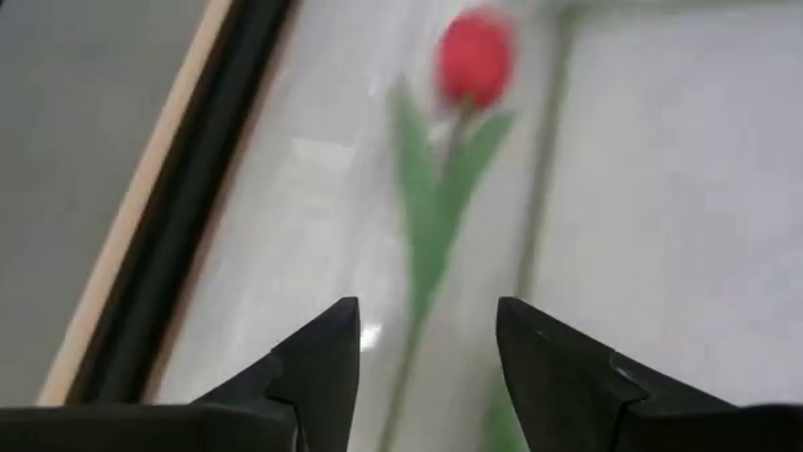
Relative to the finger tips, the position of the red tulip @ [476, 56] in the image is higher.
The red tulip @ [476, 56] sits 14 cm from the gripper's fingertips.
